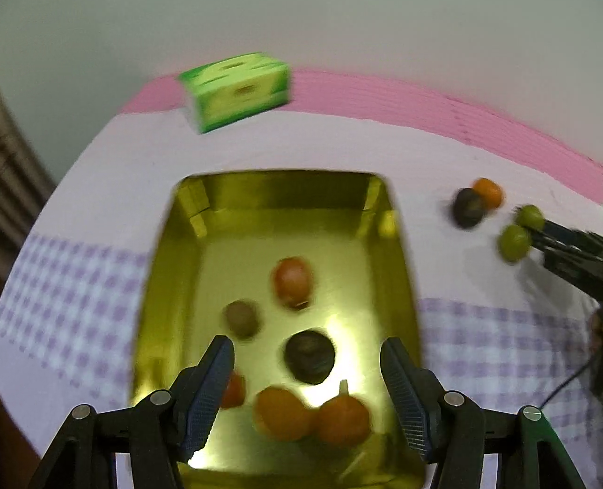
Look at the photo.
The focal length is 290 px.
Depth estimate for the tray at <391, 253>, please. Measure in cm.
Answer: 21.6 cm
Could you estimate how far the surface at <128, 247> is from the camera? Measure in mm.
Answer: 240 mm
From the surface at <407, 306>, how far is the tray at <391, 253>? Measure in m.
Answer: 0.050 m
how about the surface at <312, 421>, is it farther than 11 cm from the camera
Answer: yes
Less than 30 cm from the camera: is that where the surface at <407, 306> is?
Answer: yes
